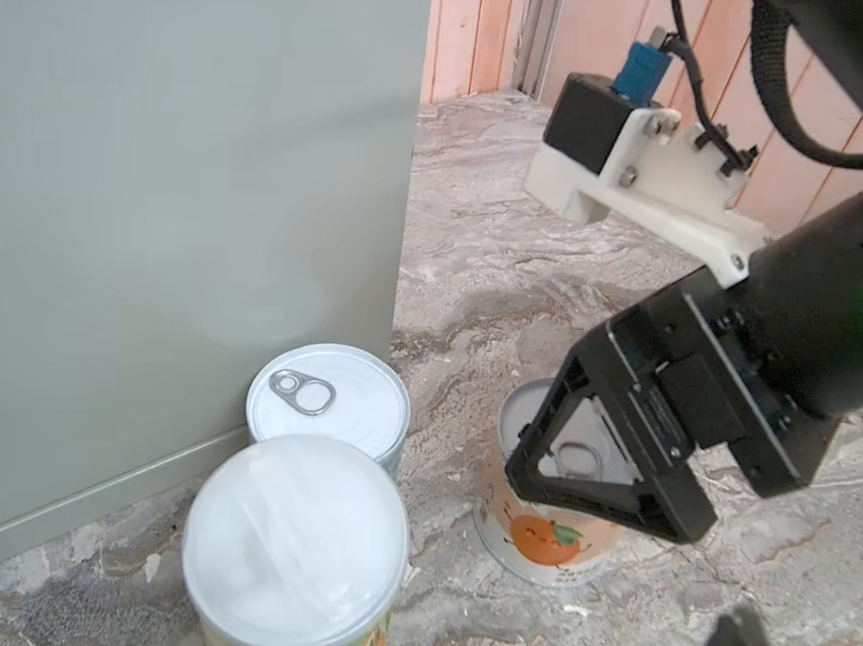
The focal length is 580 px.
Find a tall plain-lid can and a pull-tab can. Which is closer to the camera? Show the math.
Tall plain-lid can: pixel (297, 542), depth ≈ 19.2 cm
Pull-tab can: pixel (328, 400), depth ≈ 27.3 cm
Compare the depths: 19.2 < 27.3
Closer: tall plain-lid can
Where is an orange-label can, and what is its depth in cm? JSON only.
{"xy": [549, 538], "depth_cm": 25.9}
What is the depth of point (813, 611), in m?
0.291
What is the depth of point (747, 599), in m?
0.291
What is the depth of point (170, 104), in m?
0.192
